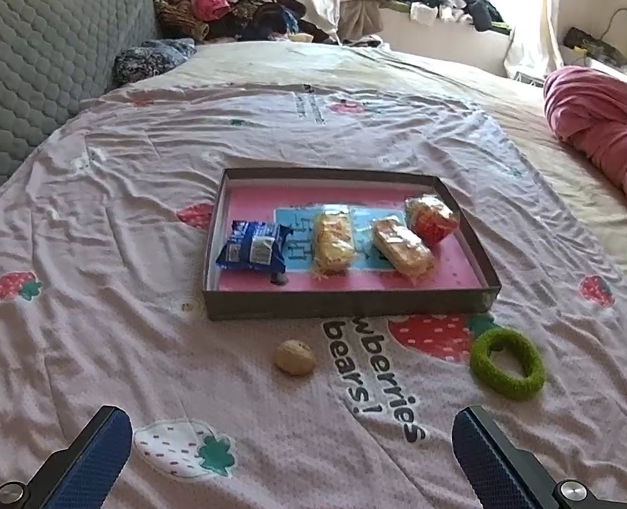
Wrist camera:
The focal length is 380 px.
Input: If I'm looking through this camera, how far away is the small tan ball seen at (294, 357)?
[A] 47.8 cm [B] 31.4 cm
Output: B
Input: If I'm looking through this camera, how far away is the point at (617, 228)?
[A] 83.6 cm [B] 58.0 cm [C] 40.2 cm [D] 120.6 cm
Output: B
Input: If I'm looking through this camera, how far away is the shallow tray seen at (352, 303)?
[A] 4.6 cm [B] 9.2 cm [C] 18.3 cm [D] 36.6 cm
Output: D
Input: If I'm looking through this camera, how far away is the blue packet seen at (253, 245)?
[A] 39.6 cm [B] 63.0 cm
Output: A
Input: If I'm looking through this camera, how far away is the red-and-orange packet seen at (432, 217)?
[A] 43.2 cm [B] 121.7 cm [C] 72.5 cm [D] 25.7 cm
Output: A
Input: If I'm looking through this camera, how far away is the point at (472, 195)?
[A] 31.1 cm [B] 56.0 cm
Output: B
